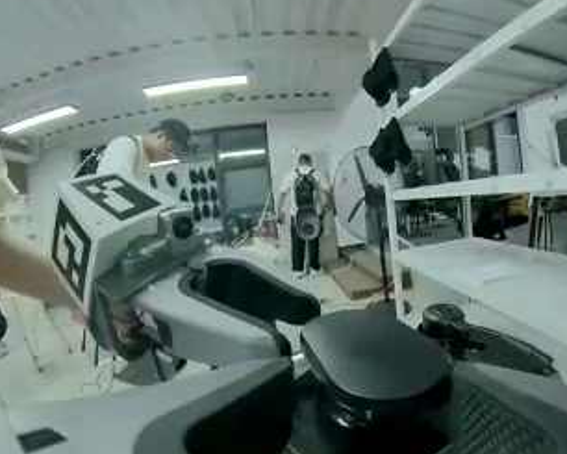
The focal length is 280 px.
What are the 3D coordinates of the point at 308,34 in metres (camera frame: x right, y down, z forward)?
(0.163, -2.177, 2.863)

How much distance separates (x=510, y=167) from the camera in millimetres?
4688

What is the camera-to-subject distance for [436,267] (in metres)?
1.160

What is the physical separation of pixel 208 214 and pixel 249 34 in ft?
9.368

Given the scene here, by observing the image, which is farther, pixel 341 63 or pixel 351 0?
pixel 341 63

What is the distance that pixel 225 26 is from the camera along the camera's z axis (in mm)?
2659

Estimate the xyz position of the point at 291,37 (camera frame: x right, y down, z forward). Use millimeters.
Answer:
(-18, -2117, 2888)

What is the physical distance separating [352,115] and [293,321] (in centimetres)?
468.6

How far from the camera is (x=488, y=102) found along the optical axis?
3.519 ft

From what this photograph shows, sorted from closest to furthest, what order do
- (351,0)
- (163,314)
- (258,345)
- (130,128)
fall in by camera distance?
(258,345)
(163,314)
(351,0)
(130,128)

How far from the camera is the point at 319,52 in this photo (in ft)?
9.678

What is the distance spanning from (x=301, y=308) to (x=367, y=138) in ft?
15.164

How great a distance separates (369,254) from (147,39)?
3747 millimetres

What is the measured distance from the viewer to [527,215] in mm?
1719

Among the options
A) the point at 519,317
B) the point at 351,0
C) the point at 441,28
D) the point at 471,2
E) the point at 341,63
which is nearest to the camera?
the point at 519,317

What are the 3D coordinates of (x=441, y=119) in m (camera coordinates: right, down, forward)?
(0.875, -0.640, 1.372)

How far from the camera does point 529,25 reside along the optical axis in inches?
16.86

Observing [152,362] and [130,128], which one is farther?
[130,128]

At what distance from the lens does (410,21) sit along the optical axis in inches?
42.34

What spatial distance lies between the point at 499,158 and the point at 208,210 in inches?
232.86

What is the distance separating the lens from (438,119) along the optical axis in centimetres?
136.8

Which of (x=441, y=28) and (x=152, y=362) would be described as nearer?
(x=152, y=362)

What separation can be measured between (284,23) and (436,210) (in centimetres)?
397.4
